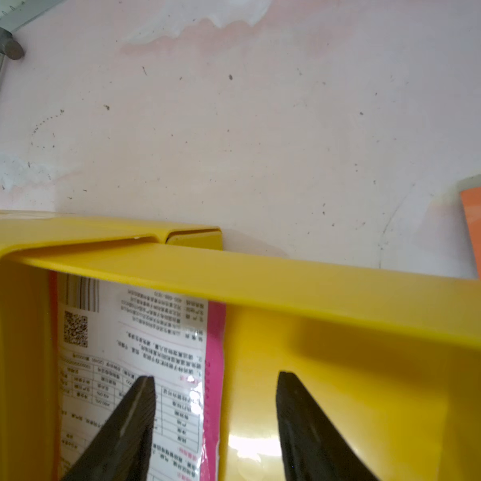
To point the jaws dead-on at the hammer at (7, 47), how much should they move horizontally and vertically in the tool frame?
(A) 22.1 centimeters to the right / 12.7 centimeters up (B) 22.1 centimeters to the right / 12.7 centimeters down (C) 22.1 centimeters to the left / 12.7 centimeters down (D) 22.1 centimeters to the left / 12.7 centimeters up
(D) 22.1 centimeters to the left / 12.7 centimeters up
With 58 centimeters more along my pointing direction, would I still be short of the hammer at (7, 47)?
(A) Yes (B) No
(B) No
